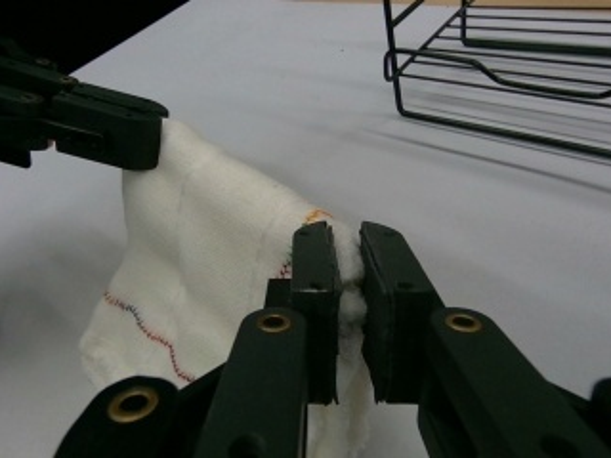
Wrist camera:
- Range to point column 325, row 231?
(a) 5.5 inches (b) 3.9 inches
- (b) 3.9 inches
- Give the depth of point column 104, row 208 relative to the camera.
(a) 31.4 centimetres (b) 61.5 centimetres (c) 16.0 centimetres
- (a) 31.4 centimetres
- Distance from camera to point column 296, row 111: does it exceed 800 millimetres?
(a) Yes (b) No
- (b) No
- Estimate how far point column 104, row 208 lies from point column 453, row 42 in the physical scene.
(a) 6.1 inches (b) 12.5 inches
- (b) 12.5 inches
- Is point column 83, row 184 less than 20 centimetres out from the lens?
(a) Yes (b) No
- (b) No
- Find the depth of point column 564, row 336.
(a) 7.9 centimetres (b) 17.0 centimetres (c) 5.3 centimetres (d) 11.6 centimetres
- (b) 17.0 centimetres
